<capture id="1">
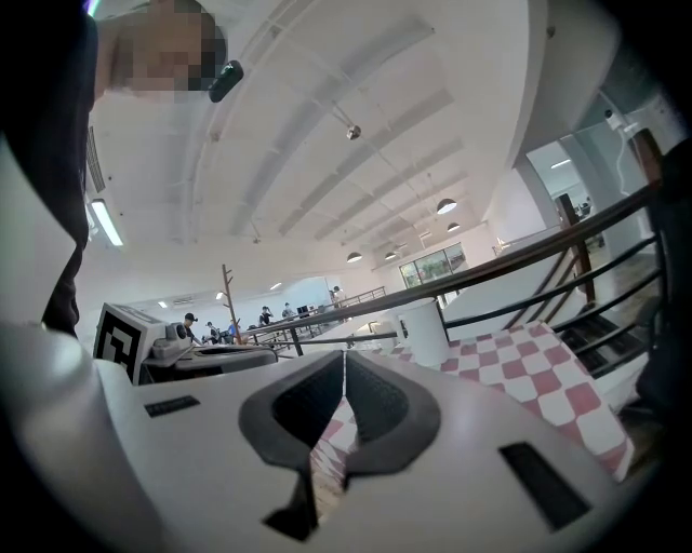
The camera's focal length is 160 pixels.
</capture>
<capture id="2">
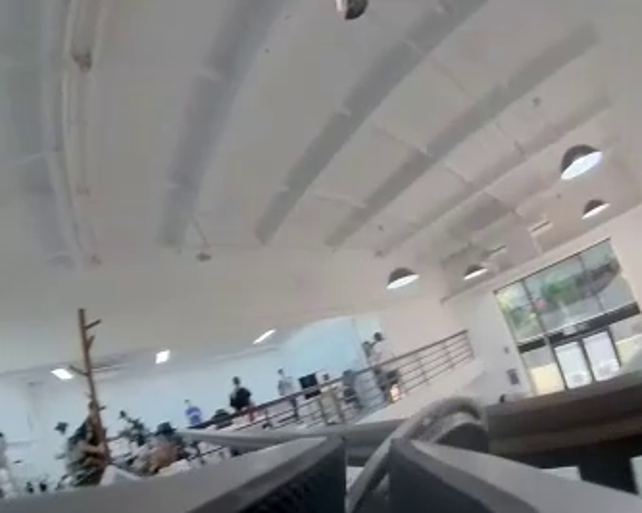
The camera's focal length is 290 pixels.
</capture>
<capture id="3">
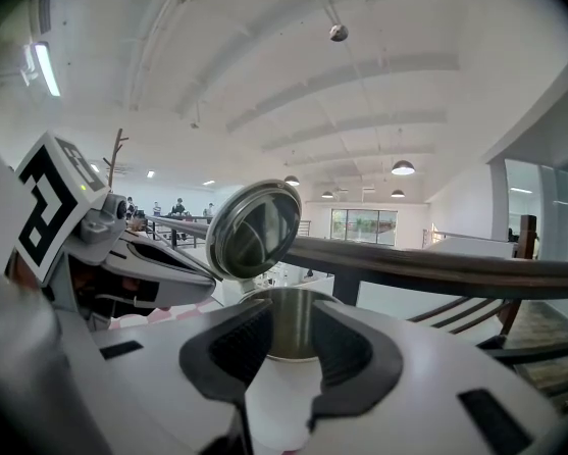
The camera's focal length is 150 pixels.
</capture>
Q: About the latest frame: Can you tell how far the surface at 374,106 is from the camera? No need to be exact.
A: The camera is separated from the surface at 374,106 by 2.5 m.
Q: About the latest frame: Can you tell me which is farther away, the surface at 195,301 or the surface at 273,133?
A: Between the surface at 195,301 and the surface at 273,133, the more distant from the lens is the surface at 273,133.
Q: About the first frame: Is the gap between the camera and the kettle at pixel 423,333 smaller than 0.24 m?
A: No.
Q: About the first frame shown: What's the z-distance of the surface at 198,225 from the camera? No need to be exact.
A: Seen from the camera, the surface at 198,225 lies at a depth of 2.8 m.
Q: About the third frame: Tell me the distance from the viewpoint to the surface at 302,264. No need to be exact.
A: The depth of the surface at 302,264 is 0.4 m.
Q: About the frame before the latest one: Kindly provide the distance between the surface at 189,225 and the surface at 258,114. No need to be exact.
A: The vector from the surface at 189,225 to the surface at 258,114 has a length of 1.9 m.
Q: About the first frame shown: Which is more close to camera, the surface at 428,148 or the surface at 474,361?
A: Of the surface at 428,148 and the surface at 474,361, the camera is closer to the surface at 474,361.
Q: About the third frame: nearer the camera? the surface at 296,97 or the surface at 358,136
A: In the depth comparison of the surface at 296,97 and the surface at 358,136, the closer one is the surface at 296,97.
